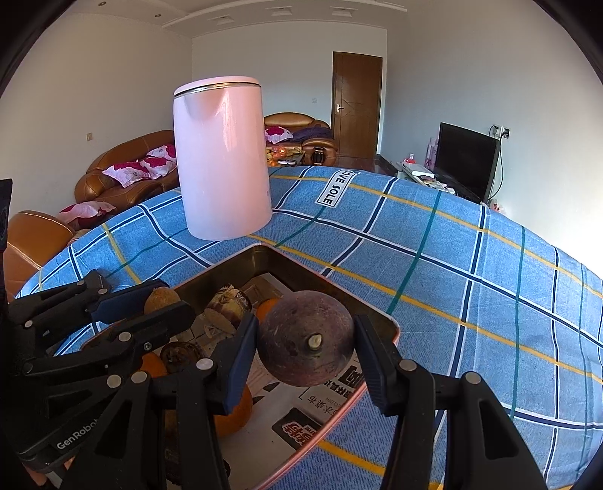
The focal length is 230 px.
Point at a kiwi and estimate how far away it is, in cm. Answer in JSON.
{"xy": [162, 297], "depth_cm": 12.1}
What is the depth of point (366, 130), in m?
3.705
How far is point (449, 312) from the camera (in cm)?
20.0
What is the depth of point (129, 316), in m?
0.115
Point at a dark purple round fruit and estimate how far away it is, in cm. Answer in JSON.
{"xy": [305, 340], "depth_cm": 9.5}
